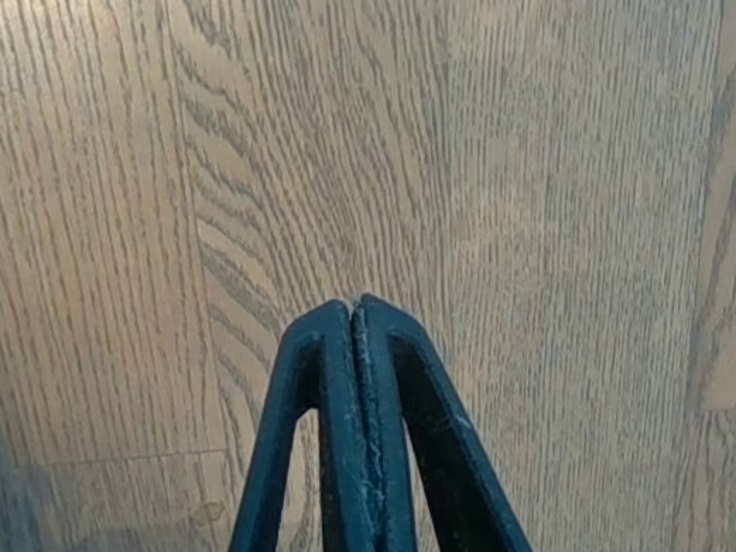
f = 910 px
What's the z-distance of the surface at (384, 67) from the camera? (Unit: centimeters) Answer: 43.7 cm
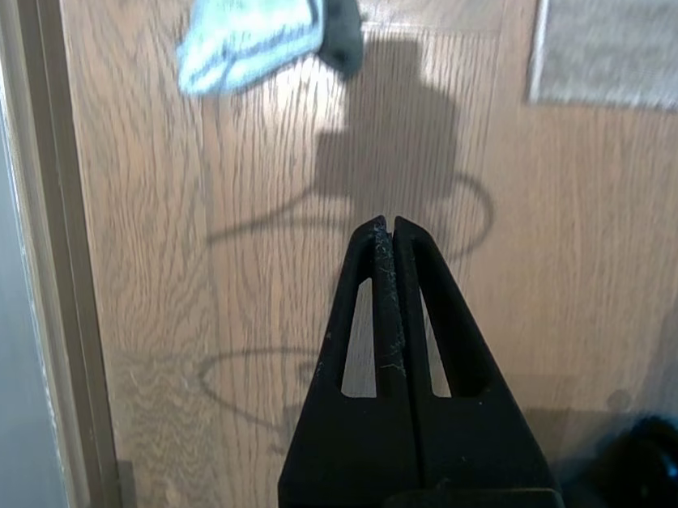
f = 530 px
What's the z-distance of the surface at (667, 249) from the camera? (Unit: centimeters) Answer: 50.3 cm
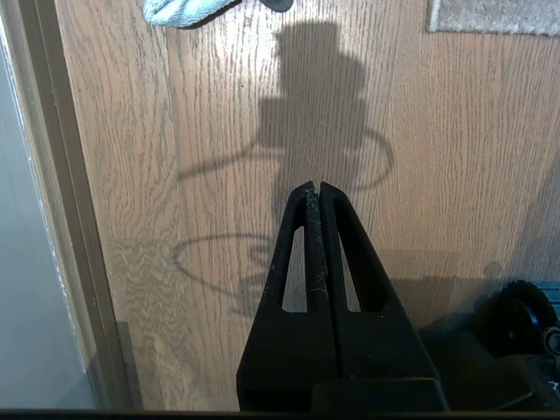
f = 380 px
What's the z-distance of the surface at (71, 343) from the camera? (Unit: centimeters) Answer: 49.2 cm
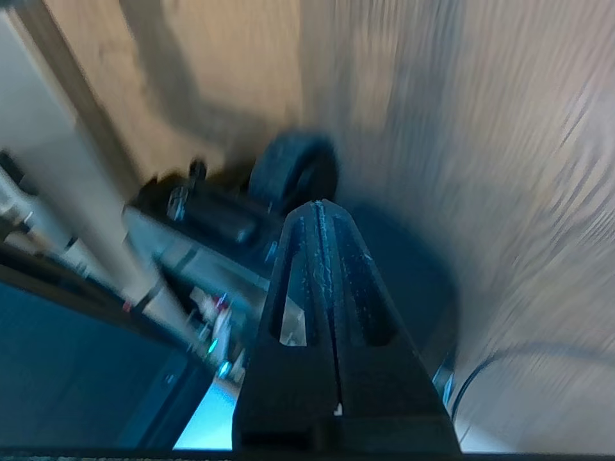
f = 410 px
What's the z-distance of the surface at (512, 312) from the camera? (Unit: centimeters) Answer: 57.1 cm
